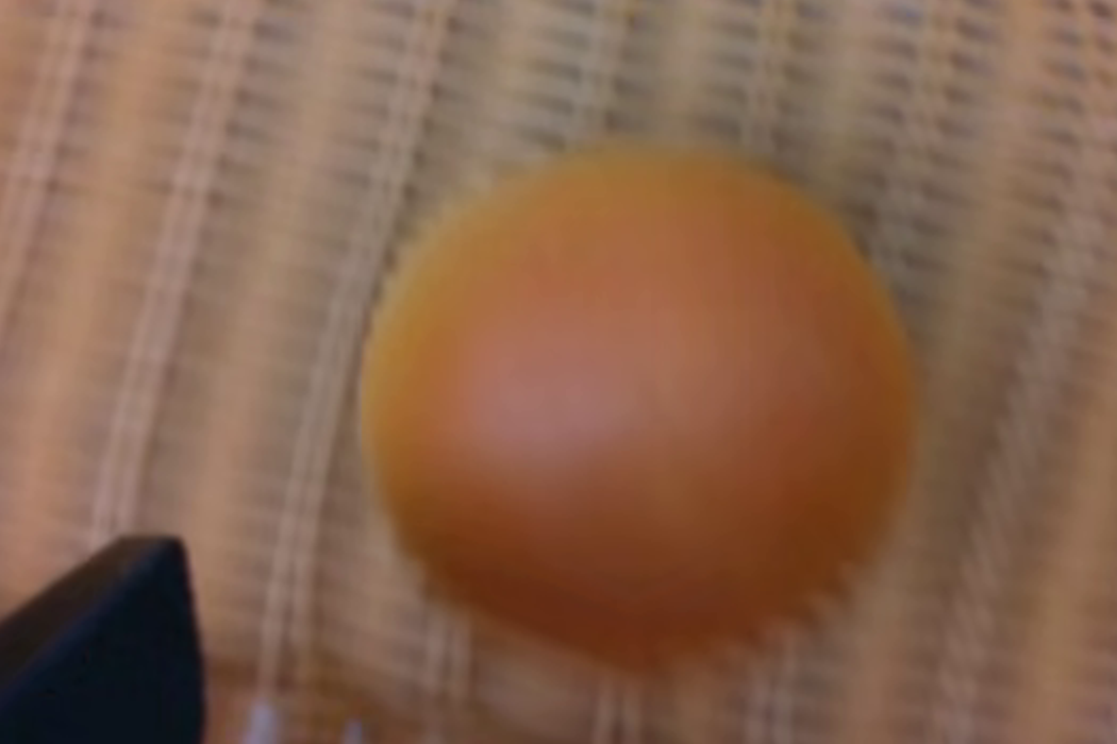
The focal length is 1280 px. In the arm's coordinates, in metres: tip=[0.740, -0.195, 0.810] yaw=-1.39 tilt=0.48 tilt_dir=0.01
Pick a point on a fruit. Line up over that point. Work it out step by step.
Fruit: pixel (635, 394)
Spot straight below the gripper: (619, 506)
Error right in the picture ≈ -0.002 m
Error up in the picture ≈ 0.019 m
Picture right, in the arm's axes = (cos(yaw), sin(yaw)) = (cos(-1.39), sin(-1.39)) = (0.180, -0.984)
Picture up, in the arm's axes = (-sin(yaw), cos(yaw)) = (0.984, 0.180)
Move = error right * picture right + error up * picture up = -0.002 * (0.180, -0.984) + 0.019 * (0.984, 0.180) = (0.018, 0.005) m
Goal = tip + move = (0.740, -0.195) + (0.018, 0.005) = (0.758, -0.190) m
Distance to move = sqrt(0.018^2 + 0.005^2) = 0.019 m
Lined up before moving (within 0.02 m)? 0.019 < 0.02, so yes
